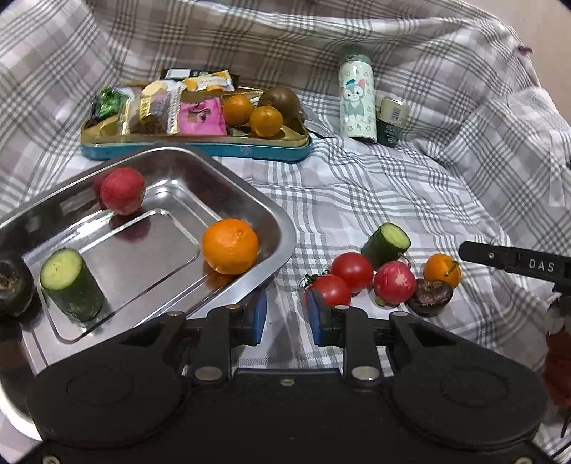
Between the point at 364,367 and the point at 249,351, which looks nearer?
the point at 364,367

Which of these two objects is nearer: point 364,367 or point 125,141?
point 364,367

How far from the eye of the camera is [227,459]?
35 millimetres

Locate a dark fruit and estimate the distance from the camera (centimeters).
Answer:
[430,298], 20.3 centimeters

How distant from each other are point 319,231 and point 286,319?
100 mm

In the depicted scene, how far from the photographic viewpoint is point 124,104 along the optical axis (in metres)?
0.253

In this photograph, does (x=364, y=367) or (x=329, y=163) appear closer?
(x=364, y=367)

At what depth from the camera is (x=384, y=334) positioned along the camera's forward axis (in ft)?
0.298

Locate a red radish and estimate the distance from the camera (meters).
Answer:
(121,191), 0.185 meters

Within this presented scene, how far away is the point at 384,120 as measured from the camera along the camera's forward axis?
1.440ft

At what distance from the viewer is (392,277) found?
19.9cm

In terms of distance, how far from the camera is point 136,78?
1.134 ft

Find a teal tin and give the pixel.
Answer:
(201, 145)

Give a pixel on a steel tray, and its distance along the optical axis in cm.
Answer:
(275, 218), 20.7 cm

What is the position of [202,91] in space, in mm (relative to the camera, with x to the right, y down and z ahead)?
(-125, -205, 333)

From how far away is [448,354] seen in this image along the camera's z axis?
0.061 meters

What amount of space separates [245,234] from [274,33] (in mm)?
360

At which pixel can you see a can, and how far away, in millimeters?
(391, 121), 434 millimeters

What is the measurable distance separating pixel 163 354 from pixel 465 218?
0.446 meters

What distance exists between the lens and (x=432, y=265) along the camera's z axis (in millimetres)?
237

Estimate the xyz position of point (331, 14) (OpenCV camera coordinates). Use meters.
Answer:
(0.075, -0.388, 0.350)

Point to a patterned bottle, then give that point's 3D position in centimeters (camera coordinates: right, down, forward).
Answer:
[357,104], at (11.5, -21.7, 40.1)

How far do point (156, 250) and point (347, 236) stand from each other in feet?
0.573
